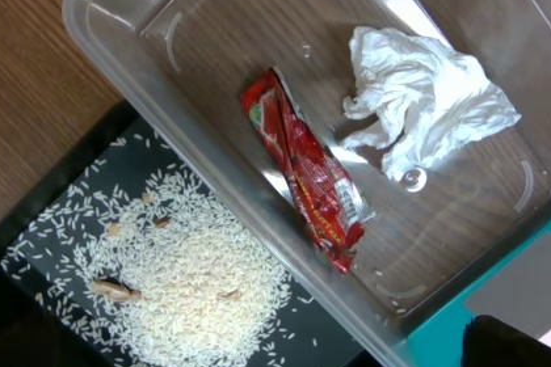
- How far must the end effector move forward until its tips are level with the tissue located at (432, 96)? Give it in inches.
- 7 in
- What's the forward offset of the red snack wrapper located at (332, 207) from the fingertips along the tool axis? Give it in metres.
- 0.18 m
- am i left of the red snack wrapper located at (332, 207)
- Yes
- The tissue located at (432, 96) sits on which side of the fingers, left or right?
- Right
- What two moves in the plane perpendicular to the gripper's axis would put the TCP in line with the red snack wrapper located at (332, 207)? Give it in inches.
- 2 in to the right, 3 in down
